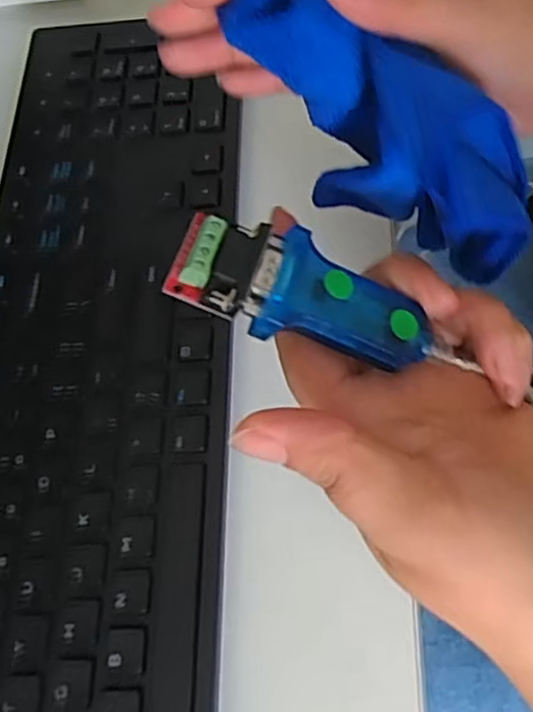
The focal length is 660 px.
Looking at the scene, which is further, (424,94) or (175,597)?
(175,597)

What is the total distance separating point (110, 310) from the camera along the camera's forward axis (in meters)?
0.32

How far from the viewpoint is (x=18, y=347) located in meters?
0.32

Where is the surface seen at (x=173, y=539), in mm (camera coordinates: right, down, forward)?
(-35, 68, 294)

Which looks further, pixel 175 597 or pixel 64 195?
pixel 64 195

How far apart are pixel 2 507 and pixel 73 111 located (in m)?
0.19

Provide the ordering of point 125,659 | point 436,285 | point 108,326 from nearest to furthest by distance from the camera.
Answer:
point 436,285 < point 125,659 < point 108,326

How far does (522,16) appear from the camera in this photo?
0.20 metres

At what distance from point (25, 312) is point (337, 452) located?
19.7cm

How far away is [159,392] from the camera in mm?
305

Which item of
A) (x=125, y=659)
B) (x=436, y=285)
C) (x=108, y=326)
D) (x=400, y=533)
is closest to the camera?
(x=400, y=533)

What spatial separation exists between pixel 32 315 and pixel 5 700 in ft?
0.48

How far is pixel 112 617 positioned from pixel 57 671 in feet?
0.08

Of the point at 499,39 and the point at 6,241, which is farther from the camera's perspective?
the point at 6,241

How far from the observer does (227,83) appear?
24.5 cm

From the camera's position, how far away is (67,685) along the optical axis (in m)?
0.29

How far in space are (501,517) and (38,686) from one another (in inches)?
7.74

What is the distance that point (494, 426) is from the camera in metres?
0.23

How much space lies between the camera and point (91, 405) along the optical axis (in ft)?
1.02

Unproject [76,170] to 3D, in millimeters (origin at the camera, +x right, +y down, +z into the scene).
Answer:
(-98, -98, 339)

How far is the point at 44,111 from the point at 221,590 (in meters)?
0.25

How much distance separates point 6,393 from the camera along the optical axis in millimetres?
319

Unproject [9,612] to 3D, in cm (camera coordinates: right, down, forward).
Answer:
(-9.7, 9.2, 29.9)
